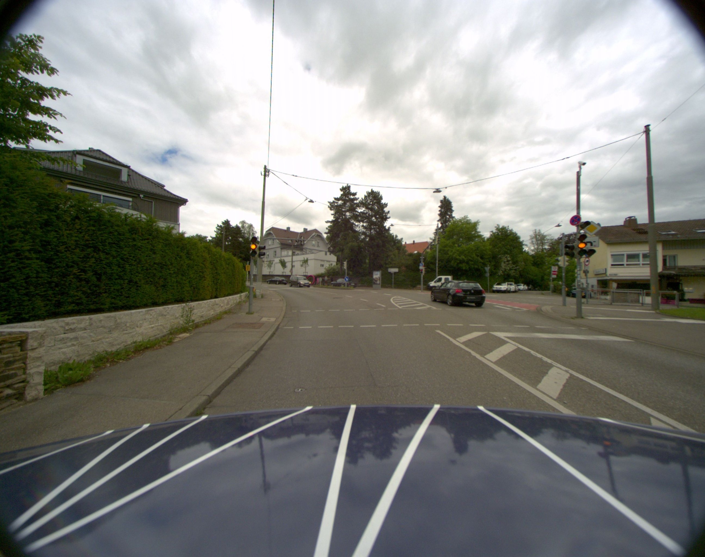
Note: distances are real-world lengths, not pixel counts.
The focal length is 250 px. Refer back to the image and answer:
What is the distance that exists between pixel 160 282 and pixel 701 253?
163 ft

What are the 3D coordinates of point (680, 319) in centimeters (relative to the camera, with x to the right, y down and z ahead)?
(1272, 150, 963)

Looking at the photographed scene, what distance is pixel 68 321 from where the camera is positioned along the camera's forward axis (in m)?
4.41

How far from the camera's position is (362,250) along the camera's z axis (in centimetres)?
4130

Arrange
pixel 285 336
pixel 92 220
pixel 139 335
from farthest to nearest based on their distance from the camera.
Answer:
pixel 285 336
pixel 139 335
pixel 92 220

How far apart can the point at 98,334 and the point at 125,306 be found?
1.20 meters

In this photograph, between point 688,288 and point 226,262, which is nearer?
point 226,262

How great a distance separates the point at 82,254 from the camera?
4.66 meters

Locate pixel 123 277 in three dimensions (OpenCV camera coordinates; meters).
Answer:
(-5.04, -0.07, 5.41)

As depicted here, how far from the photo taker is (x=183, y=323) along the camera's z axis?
275 inches

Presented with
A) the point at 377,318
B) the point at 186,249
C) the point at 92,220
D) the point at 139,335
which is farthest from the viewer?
the point at 377,318

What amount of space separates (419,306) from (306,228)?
6376cm

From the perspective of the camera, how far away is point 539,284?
73.0m

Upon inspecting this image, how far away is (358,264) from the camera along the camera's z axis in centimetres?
4107

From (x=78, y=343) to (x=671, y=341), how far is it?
1347 centimetres

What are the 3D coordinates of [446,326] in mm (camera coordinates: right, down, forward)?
(3168, 1538, 8492)

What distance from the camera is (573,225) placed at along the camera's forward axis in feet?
32.1

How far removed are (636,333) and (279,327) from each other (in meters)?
11.3

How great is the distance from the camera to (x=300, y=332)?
314 inches

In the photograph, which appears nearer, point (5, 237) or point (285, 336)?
point (5, 237)

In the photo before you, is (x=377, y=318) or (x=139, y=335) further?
(x=377, y=318)

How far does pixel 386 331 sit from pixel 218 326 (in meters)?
5.47

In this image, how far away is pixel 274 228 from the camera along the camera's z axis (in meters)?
67.7
